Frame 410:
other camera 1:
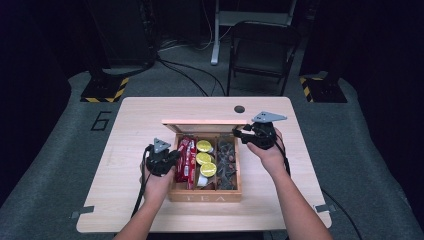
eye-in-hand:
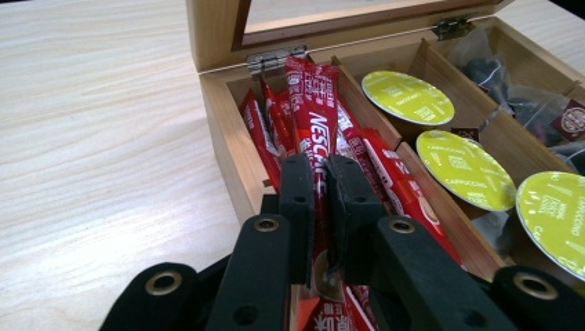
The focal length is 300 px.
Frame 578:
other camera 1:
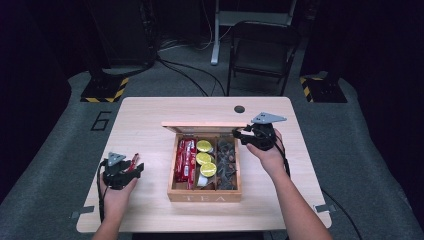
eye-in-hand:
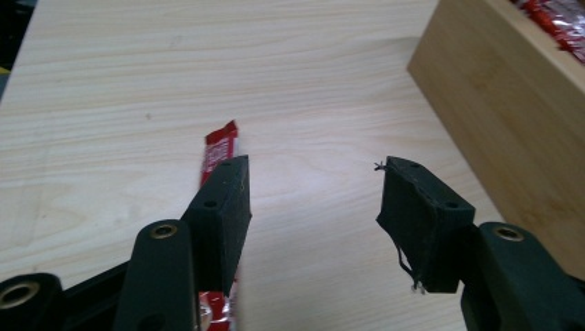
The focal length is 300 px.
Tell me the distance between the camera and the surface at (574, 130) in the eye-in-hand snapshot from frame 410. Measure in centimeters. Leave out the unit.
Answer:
18.0
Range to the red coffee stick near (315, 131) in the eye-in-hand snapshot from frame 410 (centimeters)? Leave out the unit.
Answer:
11.6
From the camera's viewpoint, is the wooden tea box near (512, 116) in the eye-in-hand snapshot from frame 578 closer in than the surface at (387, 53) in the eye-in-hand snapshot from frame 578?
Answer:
Yes.
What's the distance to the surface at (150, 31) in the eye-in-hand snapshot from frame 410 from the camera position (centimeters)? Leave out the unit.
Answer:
31.3
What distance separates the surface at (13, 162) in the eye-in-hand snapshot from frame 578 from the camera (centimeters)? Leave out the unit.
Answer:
17.0
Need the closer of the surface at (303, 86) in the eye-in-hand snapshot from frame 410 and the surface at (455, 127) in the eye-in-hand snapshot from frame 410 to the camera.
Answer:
surface at (303, 86) in the eye-in-hand snapshot from frame 410
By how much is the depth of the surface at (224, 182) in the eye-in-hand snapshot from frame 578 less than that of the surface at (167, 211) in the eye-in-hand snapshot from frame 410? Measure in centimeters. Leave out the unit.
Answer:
11.1
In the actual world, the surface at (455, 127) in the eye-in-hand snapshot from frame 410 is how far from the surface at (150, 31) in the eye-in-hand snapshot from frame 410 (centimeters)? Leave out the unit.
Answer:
30.6
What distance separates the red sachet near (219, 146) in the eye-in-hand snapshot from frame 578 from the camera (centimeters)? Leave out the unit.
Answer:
17.1
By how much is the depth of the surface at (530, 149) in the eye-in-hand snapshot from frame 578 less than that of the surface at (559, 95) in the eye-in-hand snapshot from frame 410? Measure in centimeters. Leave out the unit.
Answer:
4.0
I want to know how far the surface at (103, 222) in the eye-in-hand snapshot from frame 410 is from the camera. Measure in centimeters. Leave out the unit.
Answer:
18.8
